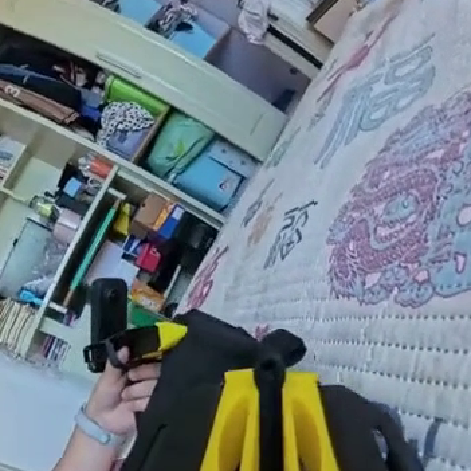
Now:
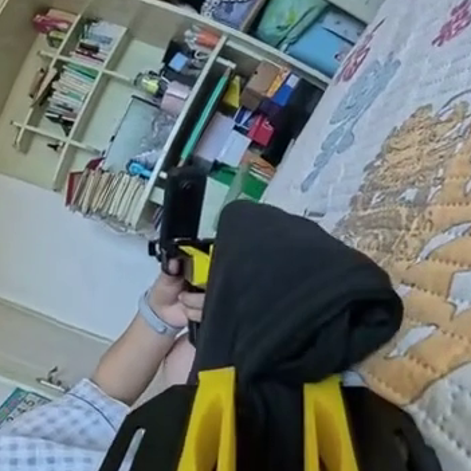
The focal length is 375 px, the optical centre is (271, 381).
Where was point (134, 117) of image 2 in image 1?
[28, 241]
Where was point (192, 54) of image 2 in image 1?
[85, 180]
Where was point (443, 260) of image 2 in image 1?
out of view
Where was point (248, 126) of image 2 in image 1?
[137, 254]
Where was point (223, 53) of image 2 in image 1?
[114, 183]
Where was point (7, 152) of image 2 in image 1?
out of view
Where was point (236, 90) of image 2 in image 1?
[126, 218]
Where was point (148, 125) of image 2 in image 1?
[40, 251]
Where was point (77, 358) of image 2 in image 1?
out of view
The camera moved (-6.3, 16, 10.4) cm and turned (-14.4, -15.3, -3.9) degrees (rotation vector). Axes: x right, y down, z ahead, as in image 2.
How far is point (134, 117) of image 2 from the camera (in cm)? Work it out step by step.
In image 1: (28, 241)
Lens distortion: too large to triangulate
Estimated depth ~ 192.2 cm
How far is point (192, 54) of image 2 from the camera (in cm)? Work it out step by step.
In image 1: (85, 180)
Lens distortion: too large to triangulate
Estimated depth ~ 166.7 cm
